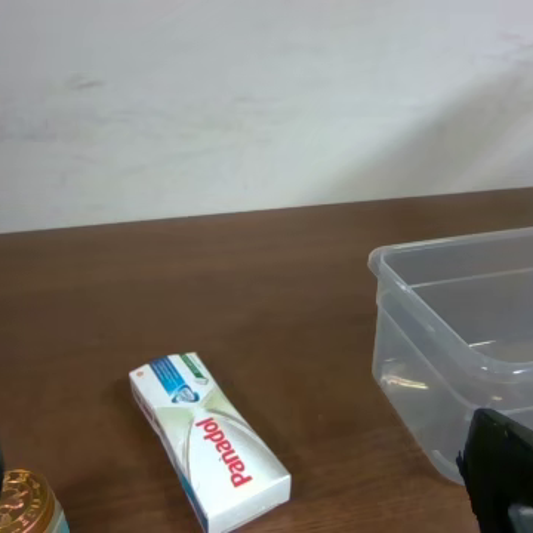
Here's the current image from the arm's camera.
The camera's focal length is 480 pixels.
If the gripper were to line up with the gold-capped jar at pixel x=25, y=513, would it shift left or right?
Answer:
left
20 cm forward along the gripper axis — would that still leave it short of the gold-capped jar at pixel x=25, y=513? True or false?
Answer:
false
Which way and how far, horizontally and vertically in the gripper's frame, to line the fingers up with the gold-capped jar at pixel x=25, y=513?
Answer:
9.2 cm to the left, 11.7 cm down
